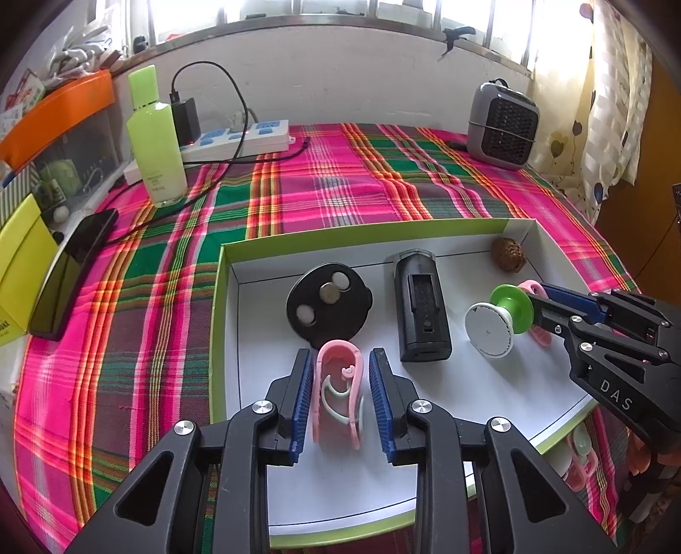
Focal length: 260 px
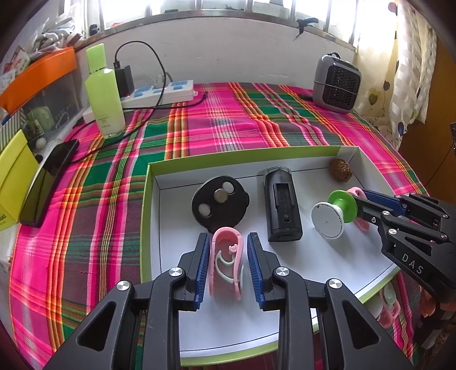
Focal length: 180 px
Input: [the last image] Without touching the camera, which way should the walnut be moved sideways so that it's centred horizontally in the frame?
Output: left
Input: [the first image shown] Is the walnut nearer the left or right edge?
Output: right
